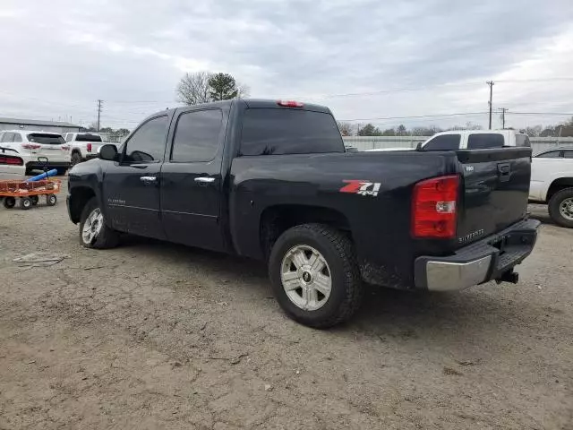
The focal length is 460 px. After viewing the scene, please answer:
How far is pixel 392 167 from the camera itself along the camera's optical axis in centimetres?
315

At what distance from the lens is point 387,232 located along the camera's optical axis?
3.20m

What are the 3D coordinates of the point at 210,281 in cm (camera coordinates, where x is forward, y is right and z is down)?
(503, -82, 73)

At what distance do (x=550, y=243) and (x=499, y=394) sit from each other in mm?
5539

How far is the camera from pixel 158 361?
3.22 meters

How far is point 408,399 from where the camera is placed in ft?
9.13

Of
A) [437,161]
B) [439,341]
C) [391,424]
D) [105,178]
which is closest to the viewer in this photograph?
[391,424]

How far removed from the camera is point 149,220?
5.25m

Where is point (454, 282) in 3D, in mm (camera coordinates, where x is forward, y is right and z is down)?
(3000, 1090, 439)

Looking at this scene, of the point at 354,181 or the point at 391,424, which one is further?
the point at 354,181

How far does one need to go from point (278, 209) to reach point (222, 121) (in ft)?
3.76

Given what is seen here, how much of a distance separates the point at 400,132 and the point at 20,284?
38.1m

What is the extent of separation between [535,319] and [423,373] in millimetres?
1621

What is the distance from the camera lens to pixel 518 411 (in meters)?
2.66

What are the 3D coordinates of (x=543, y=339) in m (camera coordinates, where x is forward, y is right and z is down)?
(3.65, 2.03, 0.99)

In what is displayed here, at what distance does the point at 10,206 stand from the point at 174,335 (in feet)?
30.7

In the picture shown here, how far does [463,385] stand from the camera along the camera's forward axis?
9.69ft

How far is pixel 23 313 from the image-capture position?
4.04 m

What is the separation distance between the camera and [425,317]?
161 inches

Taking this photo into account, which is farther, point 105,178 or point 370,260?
point 105,178

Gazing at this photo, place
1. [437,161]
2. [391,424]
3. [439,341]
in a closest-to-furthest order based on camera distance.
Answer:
[391,424] < [437,161] < [439,341]

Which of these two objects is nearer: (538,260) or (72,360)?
(72,360)

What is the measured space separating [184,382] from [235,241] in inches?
62.2
